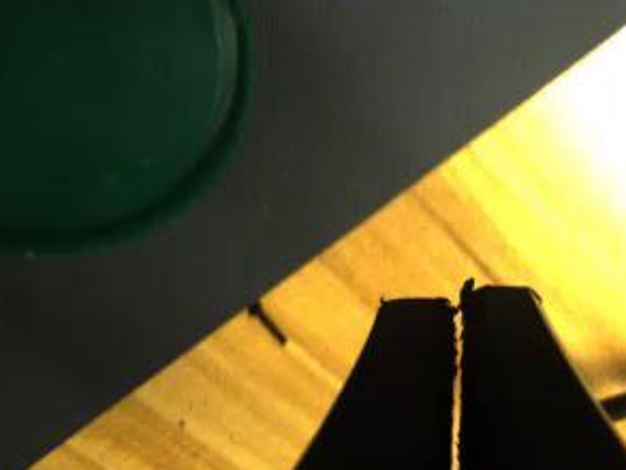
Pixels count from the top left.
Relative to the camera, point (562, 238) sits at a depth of 25.2 cm.
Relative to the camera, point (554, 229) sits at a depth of 25.1 cm.
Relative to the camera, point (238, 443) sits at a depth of 27.1 cm.
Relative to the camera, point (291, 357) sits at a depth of 26.2 cm.
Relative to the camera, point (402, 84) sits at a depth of 23.3 cm.
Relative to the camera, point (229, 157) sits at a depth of 23.5 cm.
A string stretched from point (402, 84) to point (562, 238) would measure 4.7 cm.
